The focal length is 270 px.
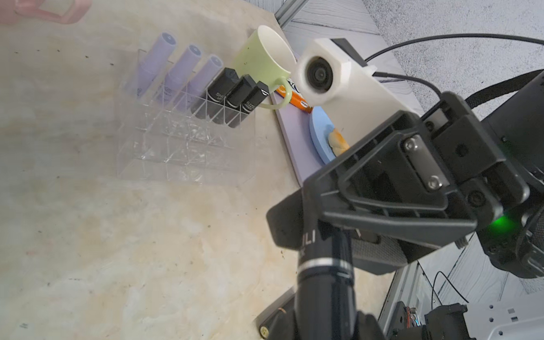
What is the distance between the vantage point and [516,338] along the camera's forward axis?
323 mm

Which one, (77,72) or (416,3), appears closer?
(77,72)

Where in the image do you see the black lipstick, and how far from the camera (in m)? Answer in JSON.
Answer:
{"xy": [325, 287], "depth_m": 0.084}

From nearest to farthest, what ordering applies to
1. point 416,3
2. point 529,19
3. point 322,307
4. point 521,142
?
point 322,307 < point 521,142 < point 529,19 < point 416,3

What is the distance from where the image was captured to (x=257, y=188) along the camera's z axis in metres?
0.424

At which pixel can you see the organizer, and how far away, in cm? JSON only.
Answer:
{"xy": [188, 160], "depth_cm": 35.8}

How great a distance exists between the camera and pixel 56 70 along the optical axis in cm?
30.4

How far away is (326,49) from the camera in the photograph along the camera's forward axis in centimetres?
15.6

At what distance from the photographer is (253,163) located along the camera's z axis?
43.8 cm

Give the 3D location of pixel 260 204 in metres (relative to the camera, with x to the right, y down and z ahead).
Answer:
(-0.012, 0.048, 0.412)

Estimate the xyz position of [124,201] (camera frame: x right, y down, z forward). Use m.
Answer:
(-0.137, 0.028, 0.291)

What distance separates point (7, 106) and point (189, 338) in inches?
9.46

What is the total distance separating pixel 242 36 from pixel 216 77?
31.5 cm

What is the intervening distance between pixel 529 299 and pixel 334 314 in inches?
17.14

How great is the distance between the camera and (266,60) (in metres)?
0.412

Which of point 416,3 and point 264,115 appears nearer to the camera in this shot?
point 264,115

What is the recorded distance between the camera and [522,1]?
0.514 meters

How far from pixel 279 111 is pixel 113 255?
0.356 m

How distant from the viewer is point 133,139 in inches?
12.66
